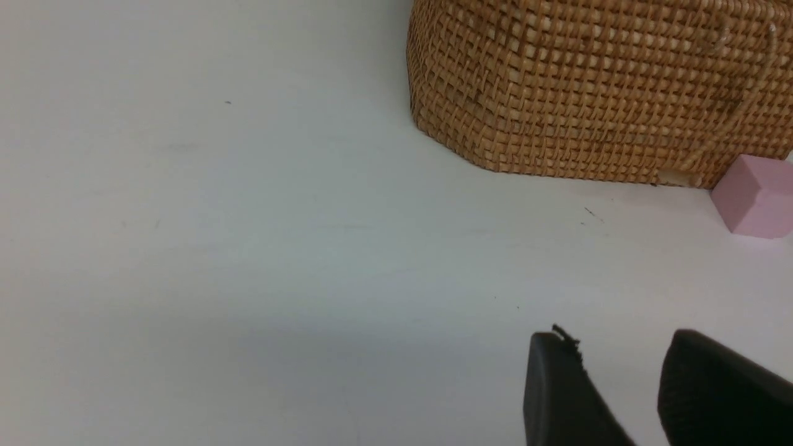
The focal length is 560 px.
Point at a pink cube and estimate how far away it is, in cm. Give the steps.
Position in the image: (753, 192)
Edges: (752, 156), (752, 235)
Apparent size = 235 - 156 = 79 px
Physical size ≈ 4.7 cm
Distance from the camera = focal length · physical size / apparent size = 560 · 4.7 / 79 = 33.3 cm
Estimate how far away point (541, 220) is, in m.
0.31
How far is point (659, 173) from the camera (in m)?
0.34
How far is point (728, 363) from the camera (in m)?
0.10
